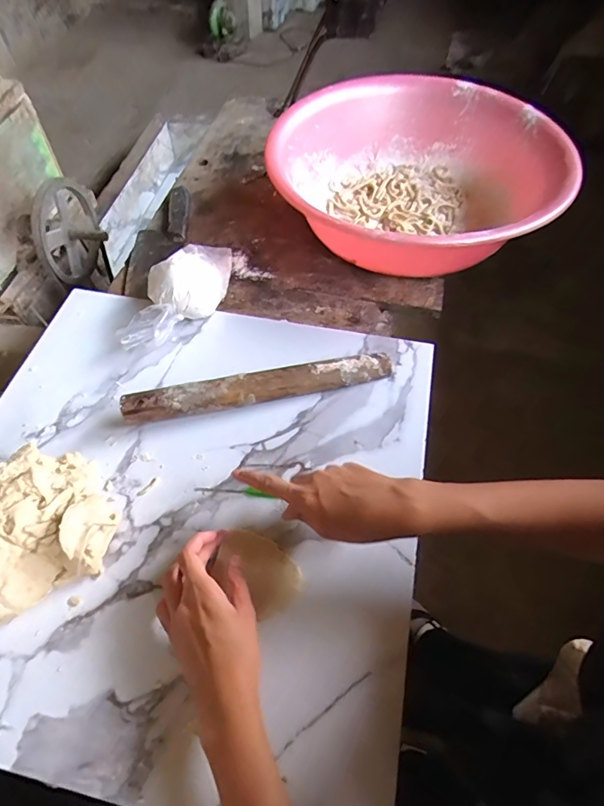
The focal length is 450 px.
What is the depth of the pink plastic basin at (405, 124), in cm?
67.0
